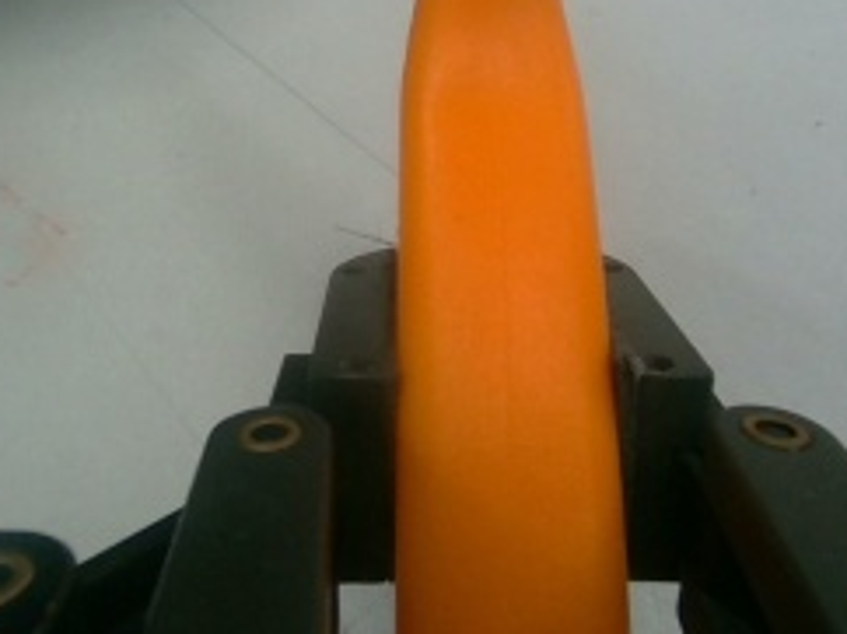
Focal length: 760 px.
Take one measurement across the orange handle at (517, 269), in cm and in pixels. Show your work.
Actual span ≈ 2.2 cm
Endpoints: (400, 269), (600, 269)
Apparent span = 600 - 400 = 200 px
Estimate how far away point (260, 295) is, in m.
0.218
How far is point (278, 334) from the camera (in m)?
0.211
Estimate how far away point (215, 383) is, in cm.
20.7
